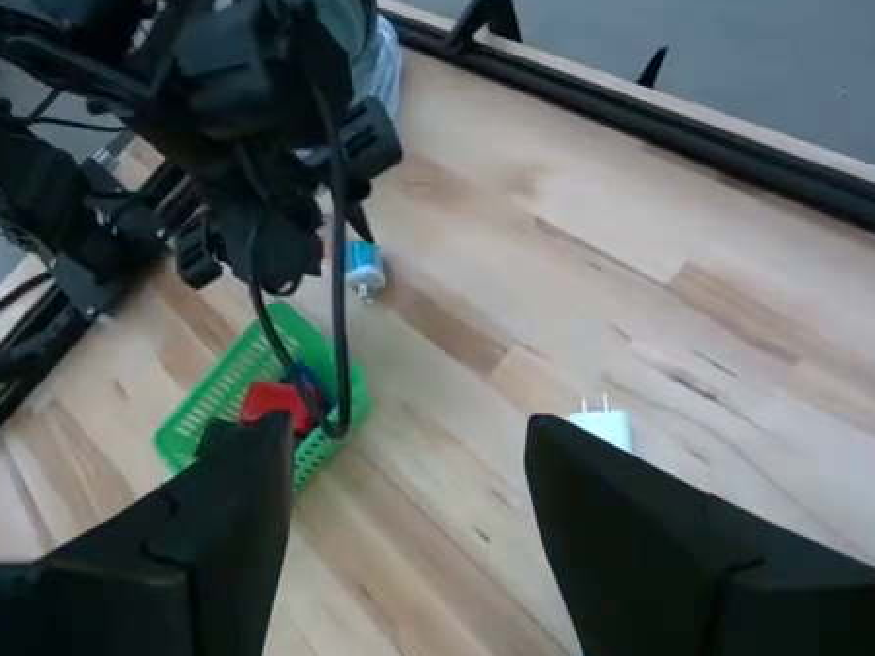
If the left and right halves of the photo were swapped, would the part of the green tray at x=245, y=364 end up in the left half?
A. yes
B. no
B.

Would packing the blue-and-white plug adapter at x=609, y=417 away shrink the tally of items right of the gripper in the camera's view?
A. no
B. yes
B.

